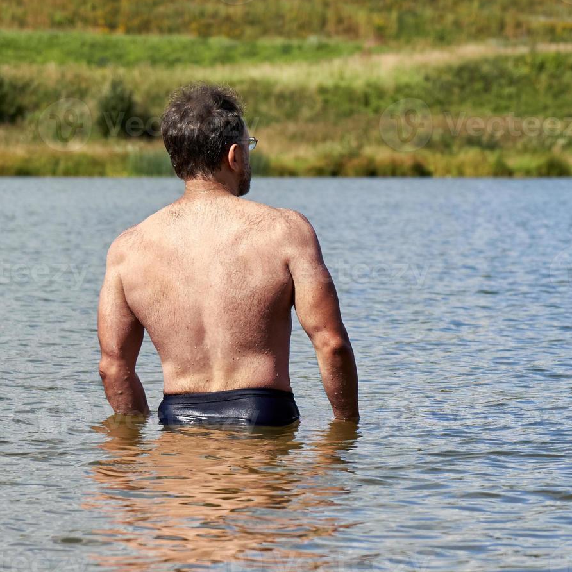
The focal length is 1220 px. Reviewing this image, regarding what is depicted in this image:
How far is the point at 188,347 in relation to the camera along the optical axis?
485 cm

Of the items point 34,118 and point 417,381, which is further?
point 34,118

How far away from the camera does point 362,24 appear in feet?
252

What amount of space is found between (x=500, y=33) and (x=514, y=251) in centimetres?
6166

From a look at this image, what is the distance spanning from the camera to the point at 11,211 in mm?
22709

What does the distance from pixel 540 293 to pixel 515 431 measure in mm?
6575

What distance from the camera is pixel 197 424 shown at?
199 inches

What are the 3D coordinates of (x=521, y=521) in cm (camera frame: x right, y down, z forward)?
(88, 88, 455)

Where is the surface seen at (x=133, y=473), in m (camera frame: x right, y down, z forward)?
(-0.65, 0.79, 5.14)

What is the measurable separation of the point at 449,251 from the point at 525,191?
49.7 feet

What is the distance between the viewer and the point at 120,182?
33.8m

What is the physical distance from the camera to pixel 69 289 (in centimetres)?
1256

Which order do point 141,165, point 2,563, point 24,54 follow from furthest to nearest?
1. point 24,54
2. point 141,165
3. point 2,563

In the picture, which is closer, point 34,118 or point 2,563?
point 2,563

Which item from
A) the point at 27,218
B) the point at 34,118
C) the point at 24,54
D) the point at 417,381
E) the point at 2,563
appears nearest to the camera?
the point at 2,563

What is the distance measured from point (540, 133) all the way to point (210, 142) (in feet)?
150

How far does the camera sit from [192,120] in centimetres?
467

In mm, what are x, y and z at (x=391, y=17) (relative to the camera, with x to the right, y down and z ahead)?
(6830, -17375, 78795)

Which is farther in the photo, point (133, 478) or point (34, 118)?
point (34, 118)

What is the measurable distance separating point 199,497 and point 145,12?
74271mm

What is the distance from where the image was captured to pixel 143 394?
17.0 feet

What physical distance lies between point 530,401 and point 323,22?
7149cm

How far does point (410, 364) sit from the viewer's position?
841cm
